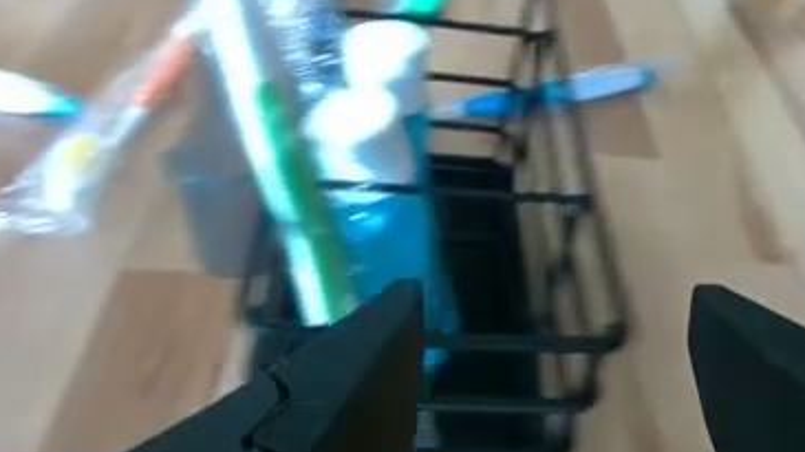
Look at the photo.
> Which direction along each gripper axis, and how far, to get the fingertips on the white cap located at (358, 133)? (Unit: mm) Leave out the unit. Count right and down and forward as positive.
(-41, -14, 64)
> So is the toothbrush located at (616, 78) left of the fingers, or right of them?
right
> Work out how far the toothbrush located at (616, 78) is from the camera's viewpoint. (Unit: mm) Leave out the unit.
386
